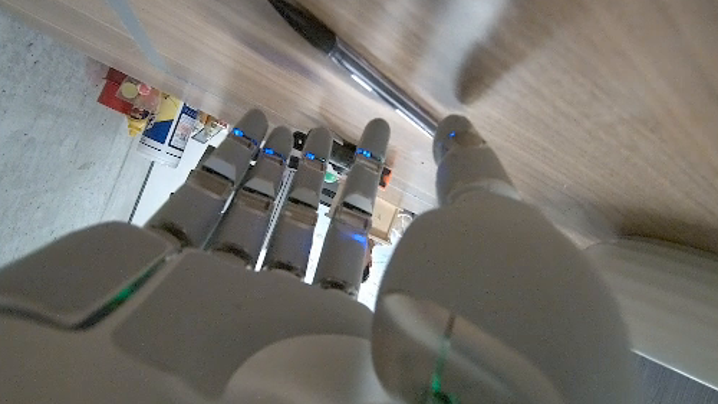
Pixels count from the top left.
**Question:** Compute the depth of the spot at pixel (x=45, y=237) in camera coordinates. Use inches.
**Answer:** About 32.9 inches from the camera.

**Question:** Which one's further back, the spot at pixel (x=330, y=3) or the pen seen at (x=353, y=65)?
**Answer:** Farther: the pen seen at (x=353, y=65)

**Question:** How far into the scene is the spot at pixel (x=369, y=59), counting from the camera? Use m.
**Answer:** The depth is 0.137 metres.

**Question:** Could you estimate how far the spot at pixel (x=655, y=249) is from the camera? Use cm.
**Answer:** 19.9 centimetres or so.

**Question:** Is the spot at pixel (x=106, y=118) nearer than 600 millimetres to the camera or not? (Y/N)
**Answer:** N

